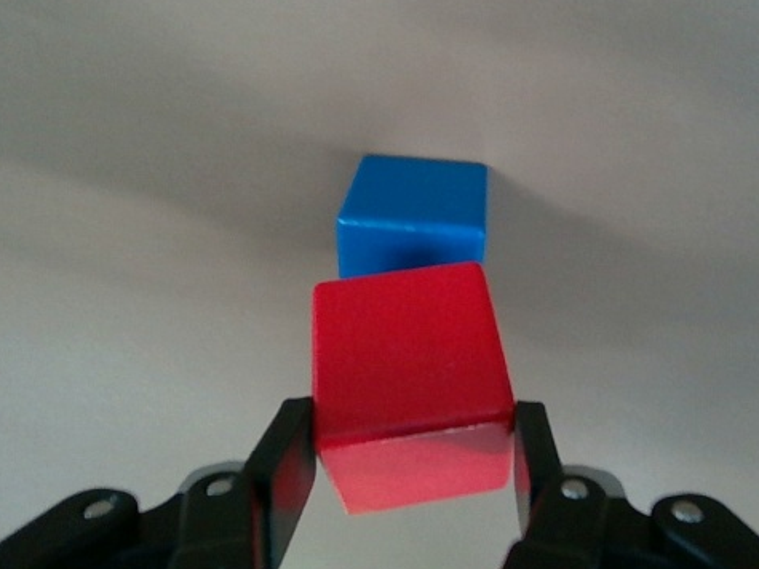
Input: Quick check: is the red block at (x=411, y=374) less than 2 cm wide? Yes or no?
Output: no
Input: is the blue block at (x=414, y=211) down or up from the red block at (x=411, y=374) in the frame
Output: up
